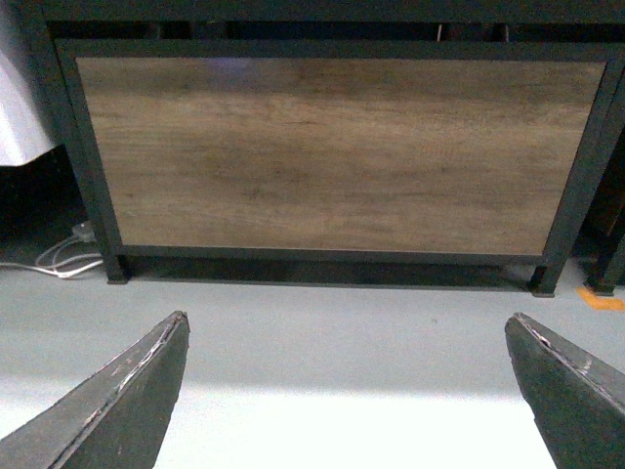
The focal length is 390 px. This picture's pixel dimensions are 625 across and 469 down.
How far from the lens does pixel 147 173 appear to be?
796mm

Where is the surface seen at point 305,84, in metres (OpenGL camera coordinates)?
(-0.013, 0.277, -0.693)

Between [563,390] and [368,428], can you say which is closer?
[563,390]

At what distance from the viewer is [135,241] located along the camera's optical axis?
0.89 m

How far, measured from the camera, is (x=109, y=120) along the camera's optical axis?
0.74 metres

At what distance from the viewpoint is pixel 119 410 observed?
70mm

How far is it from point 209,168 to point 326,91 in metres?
0.28

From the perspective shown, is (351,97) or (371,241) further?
(371,241)

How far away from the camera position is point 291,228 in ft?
2.79

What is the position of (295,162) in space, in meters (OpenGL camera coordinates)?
(-0.034, 0.152, -0.771)

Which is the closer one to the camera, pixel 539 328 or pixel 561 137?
pixel 539 328

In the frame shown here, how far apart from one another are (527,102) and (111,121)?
0.78 meters

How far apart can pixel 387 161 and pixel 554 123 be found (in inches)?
12.31

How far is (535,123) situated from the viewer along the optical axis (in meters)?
0.72

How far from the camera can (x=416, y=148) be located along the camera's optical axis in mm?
746

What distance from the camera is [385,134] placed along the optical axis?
735 mm

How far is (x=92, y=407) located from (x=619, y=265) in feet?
3.71

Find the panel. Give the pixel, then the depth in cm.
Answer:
(332,150), 75.5 cm
